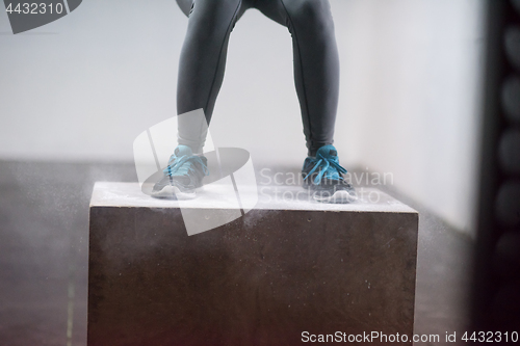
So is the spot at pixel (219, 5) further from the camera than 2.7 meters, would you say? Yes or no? No
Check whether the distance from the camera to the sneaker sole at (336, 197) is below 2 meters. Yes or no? Yes
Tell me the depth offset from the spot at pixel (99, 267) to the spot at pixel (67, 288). Approximately 0.57 meters
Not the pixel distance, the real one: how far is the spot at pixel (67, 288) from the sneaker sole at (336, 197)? Approximately 0.90 meters
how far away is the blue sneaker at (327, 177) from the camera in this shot Approximately 1.33 meters
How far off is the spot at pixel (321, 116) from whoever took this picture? Approximately 1.39 meters
